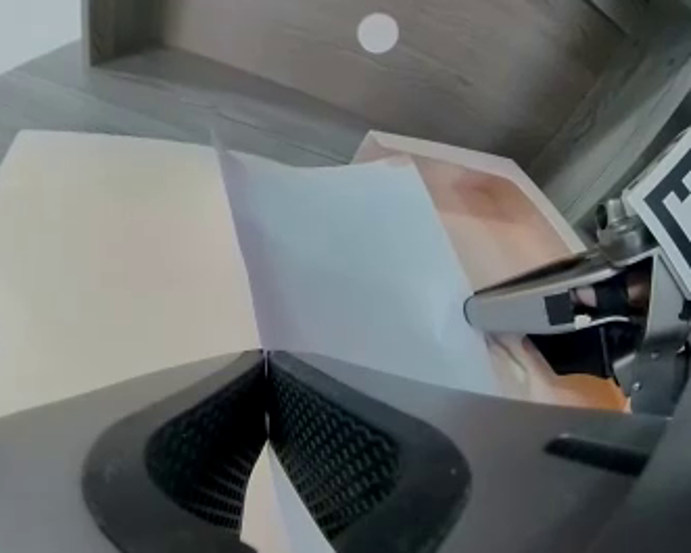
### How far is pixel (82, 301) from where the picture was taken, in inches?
5.1 in.

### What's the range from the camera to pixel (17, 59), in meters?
0.289 m.

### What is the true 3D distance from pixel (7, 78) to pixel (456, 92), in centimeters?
55.3 cm.

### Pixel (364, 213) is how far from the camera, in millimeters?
239 mm.

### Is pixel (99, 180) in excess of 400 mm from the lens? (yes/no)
No.

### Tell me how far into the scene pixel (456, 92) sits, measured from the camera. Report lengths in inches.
14.9 in.

